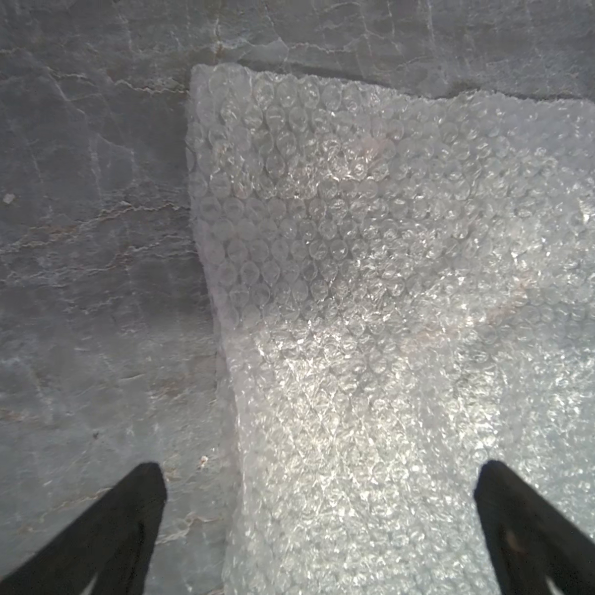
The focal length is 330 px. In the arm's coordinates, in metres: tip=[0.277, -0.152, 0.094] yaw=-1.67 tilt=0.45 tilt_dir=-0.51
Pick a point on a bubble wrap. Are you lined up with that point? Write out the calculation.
Bubble wrap: at (495, 273)
Where the gripper would land: (283, 388)
Offset right in the image: about 0.118 m
Offset up in the image: about 0.056 m
Image right, in the arm's axes = (cos(yaw), sin(yaw)) = (cos(-1.67), sin(-1.67)) = (-0.099, -0.995)
Image up, in the arm's axes = (-sin(yaw), cos(yaw)) = (0.995, -0.099)
Move = offset right * image right + offset up * image up = 0.118 * (-0.099, -0.995) + 0.056 * (0.995, -0.099) = (0.044, -0.123) m
New position = tip + move = (0.277, -0.152) + (0.044, -0.123) = (0.321, -0.275) m
Distance to move = sqrt(0.044^2 + (-0.123)^2) = 0.131 m
Lined up (within 0.02 m)? 0.131 >= 0.02, so no
